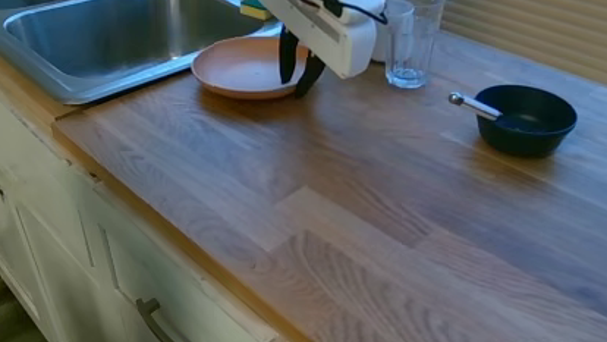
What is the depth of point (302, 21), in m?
0.740
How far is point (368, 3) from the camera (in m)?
0.668
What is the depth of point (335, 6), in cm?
66.2
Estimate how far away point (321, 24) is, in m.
0.716
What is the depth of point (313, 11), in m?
0.721
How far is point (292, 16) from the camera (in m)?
0.753
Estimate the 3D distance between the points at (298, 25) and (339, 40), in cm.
7.5
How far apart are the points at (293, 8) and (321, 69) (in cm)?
9.0
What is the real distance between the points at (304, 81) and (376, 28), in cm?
14.2
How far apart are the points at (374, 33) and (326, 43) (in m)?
0.063
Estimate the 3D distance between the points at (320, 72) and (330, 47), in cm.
7.4
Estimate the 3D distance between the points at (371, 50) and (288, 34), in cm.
13.6
